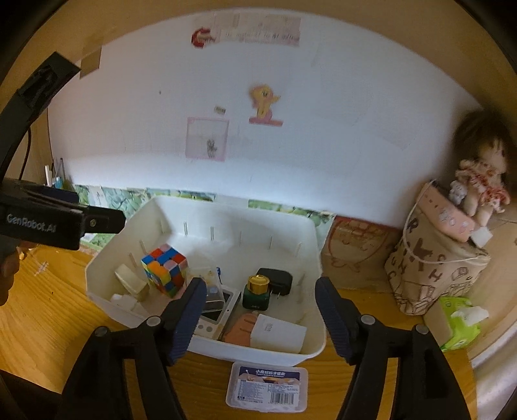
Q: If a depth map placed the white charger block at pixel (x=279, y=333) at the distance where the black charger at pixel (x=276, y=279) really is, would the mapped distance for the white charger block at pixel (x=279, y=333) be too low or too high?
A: too high
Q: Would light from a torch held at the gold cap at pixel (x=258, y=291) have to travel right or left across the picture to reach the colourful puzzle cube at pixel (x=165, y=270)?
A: left
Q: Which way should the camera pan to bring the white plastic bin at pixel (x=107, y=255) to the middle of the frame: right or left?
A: left
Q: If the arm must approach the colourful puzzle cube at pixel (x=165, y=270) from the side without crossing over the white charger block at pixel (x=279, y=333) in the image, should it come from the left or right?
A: left
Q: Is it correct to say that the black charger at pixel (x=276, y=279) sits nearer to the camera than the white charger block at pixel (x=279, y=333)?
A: no
